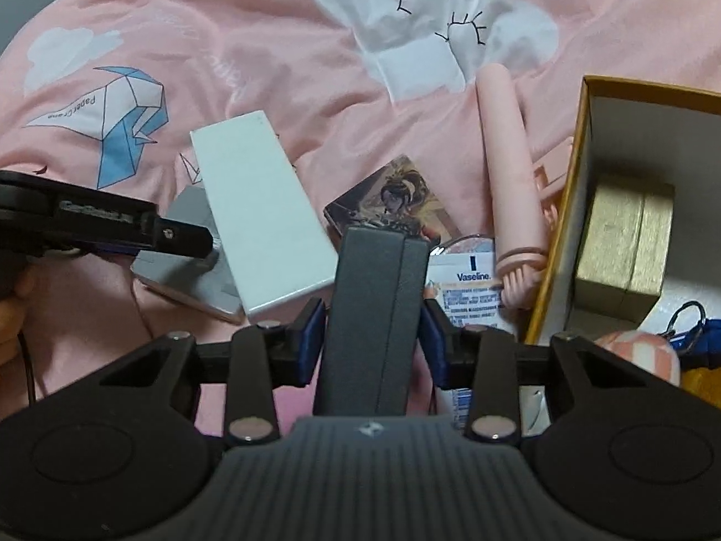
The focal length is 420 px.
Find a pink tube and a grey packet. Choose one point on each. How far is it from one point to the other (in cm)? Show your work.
Pink tube: at (507, 174), depth ≈ 22.7 cm
Grey packet: at (188, 274), depth ≈ 22.2 cm
Offset in the image plane ≈ 19.2 cm
Depth offset = 22.7 - 22.2 = 0.5 cm
Total distance = √(offset in the image plane² + depth offset²) = √(19.2² + 0.5²) = 19.2 cm
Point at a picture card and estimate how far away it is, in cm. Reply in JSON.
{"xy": [392, 204], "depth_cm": 23.0}
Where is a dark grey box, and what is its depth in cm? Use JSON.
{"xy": [374, 313], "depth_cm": 11.9}
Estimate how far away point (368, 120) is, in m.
0.29
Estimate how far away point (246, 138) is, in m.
0.27
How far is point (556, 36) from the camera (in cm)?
28.1
